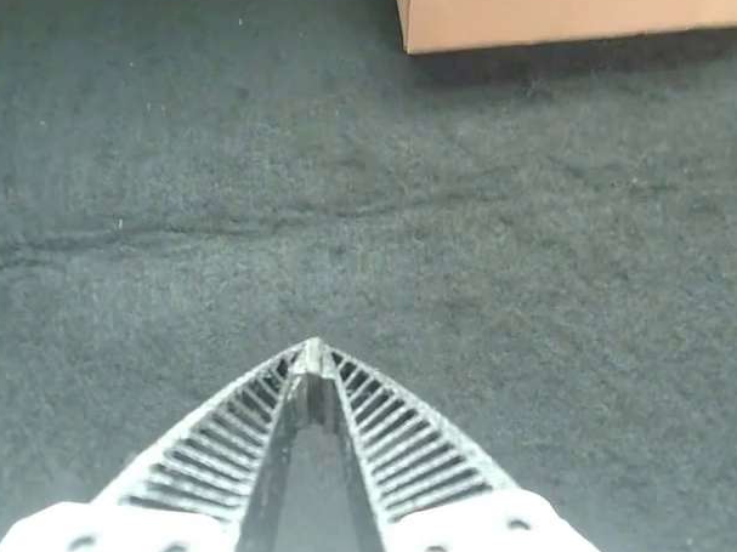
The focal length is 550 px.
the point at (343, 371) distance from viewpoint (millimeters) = 114
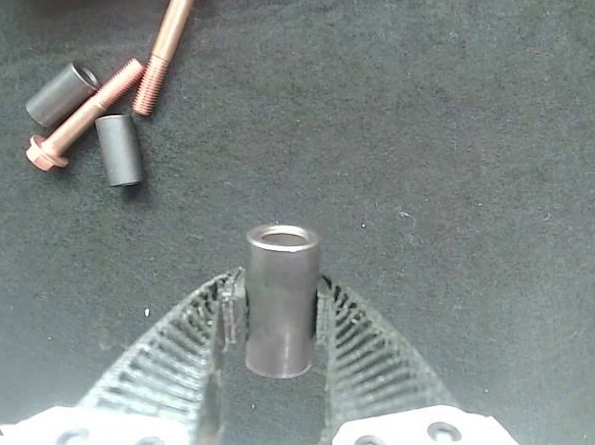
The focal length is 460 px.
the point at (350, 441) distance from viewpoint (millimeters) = 76
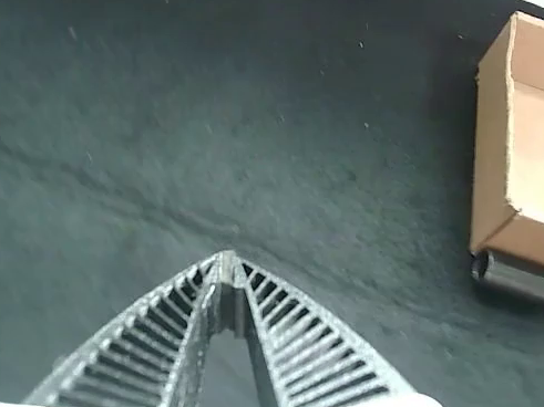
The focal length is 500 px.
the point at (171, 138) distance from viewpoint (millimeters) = 229
